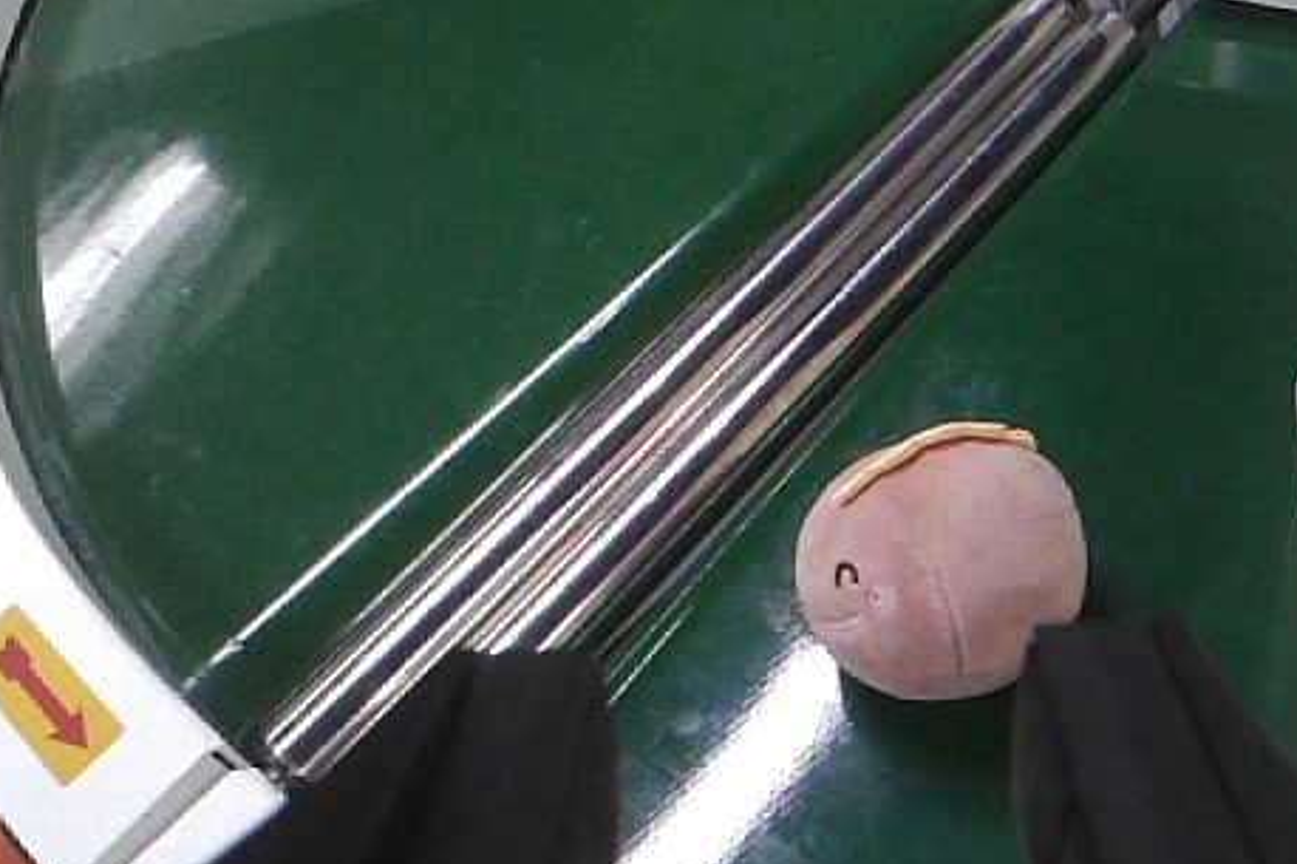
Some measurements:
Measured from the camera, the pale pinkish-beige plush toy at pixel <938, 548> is 41 cm away.
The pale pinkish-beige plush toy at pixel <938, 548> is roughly 9 cm across.
